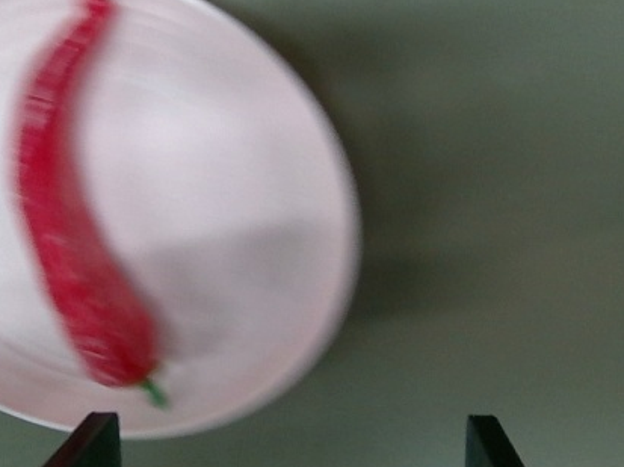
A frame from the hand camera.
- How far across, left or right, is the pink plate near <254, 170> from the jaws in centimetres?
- Left: 1.9 centimetres.
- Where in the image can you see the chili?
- <73, 244>
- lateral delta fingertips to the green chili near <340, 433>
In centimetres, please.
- Not in frame.
